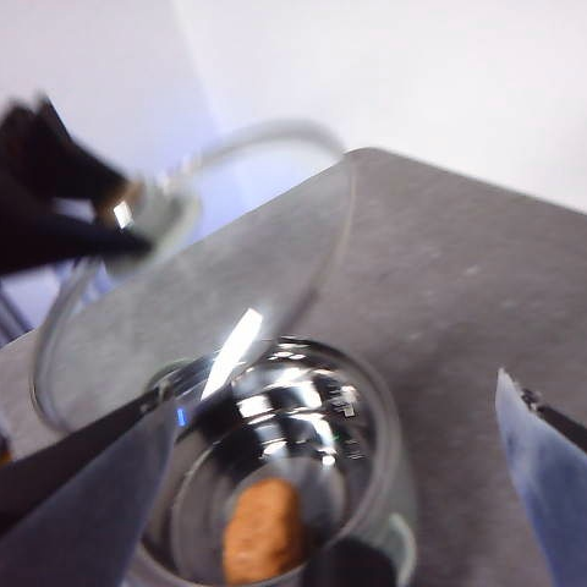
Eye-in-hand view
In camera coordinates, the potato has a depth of 417 mm.
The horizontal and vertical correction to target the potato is 57 mm left and 246 mm down.
